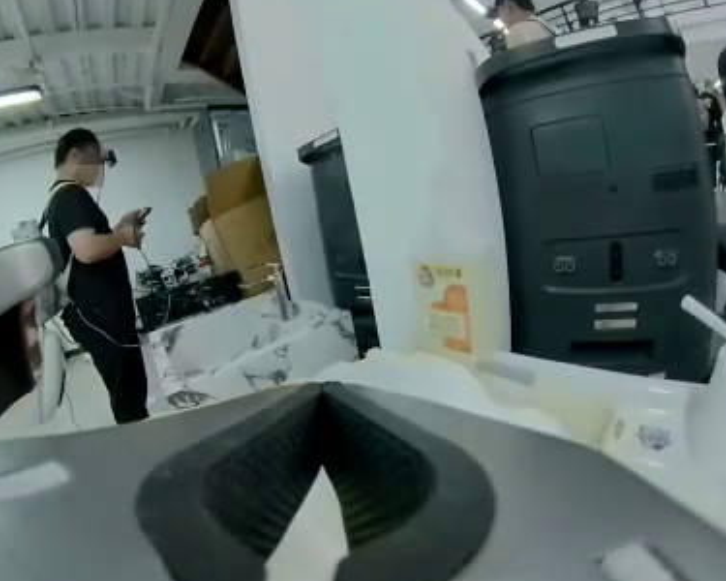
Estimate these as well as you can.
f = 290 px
Question: Find the depth of the spot at (523,328).
Answer: Approx. 0.732m

Question: Is the distance from the camera to the spot at (353,24) greater than the distance to the spot at (471,66)? Yes or no?
Answer: No

Question: Which is closer: the spot at (210,51), the spot at (401,91)?
Answer: The spot at (401,91)

Question: Tell me: the spot at (405,26) or the spot at (134,138), which is nearer the camera?
Answer: The spot at (405,26)

Question: Tell me how far it is between the spot at (353,24) and the spot at (471,66).
Answer: Approx. 0.283m

